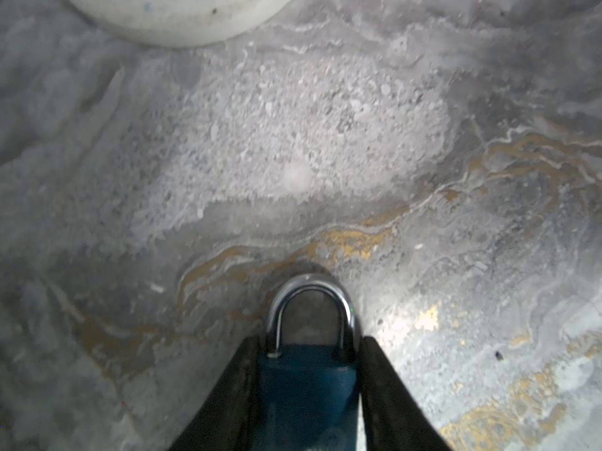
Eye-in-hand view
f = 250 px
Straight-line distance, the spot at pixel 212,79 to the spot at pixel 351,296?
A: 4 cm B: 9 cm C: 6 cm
B
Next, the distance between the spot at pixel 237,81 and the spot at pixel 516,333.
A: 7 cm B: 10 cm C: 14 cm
C
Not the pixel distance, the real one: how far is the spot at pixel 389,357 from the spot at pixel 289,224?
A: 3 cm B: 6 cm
B
